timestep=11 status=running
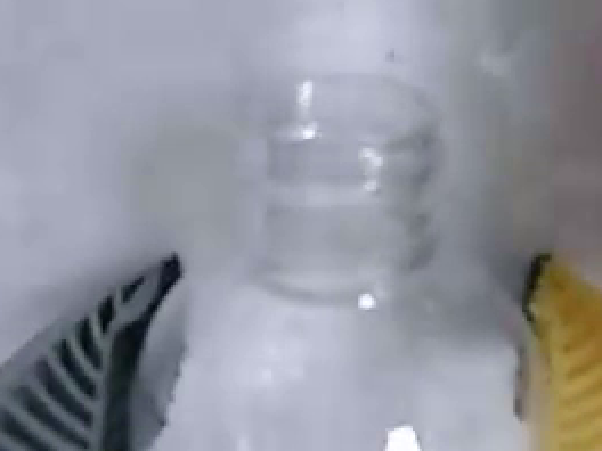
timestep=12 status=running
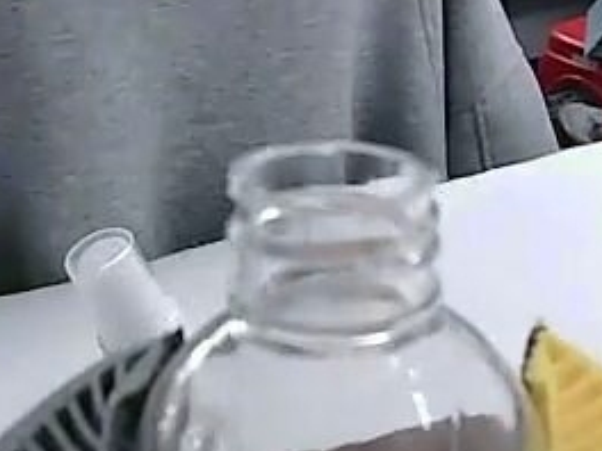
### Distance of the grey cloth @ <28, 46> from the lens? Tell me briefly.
The depth is 19.7 inches.

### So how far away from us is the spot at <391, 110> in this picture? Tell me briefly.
23.5 inches.

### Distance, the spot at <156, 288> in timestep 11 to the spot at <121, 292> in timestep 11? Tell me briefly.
Around 0.2 inches, point to point.

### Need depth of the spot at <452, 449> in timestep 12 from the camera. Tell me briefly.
The camera is 3.9 inches from the spot at <452, 449> in timestep 12.

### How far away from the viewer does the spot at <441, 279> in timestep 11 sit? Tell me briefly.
That's 4.7 inches.

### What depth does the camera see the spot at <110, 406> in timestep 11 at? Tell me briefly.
Depth: 4.2 inches.

